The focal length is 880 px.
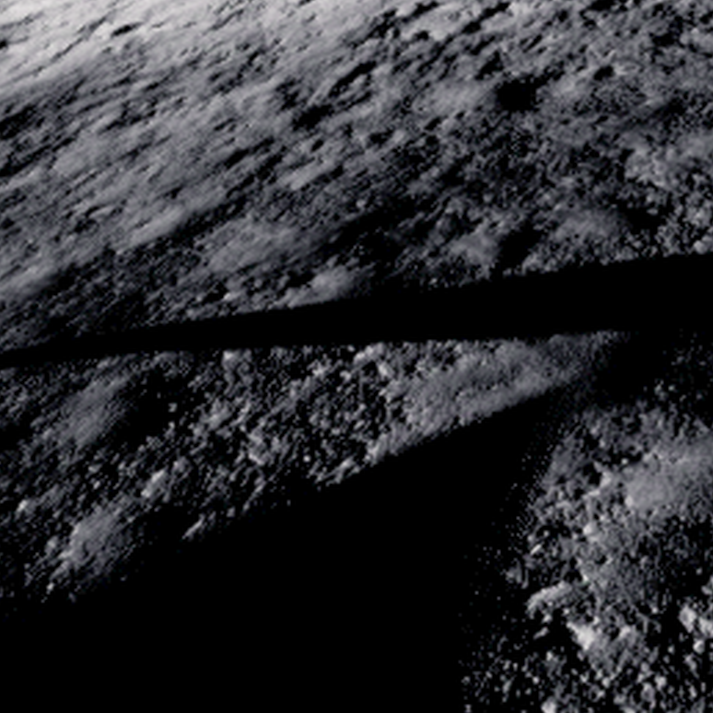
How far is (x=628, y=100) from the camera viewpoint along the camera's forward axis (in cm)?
1056

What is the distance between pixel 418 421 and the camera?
5.08 metres

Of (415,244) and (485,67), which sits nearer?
(415,244)

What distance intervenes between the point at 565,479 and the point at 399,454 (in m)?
1.18

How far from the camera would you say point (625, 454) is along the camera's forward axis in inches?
156

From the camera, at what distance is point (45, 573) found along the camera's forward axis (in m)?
4.59

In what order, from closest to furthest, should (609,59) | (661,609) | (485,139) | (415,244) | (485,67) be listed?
(661,609) → (415,244) → (485,139) → (609,59) → (485,67)

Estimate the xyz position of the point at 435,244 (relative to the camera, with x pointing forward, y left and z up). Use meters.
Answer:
(7.79, -0.72, 1.00)

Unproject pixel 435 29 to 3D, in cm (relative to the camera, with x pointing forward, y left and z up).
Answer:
(1640, -152, 621)

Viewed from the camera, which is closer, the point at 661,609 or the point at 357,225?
the point at 661,609

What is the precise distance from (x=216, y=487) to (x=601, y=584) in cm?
249

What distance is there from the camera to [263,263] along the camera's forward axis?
842 centimetres

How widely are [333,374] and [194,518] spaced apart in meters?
1.53

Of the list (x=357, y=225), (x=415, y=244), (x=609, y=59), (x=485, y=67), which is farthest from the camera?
(x=485, y=67)

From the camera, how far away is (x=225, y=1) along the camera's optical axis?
68.7ft

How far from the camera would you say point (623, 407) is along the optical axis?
14.8 feet

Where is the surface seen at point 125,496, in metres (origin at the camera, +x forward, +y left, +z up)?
(5.08, 1.20, -0.74)

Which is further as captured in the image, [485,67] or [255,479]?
[485,67]

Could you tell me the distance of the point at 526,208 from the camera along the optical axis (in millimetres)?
7996

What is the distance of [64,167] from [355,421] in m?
9.73

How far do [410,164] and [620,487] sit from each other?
7413 millimetres

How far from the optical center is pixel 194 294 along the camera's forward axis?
8.01 m

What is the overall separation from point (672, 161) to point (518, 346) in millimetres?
3693
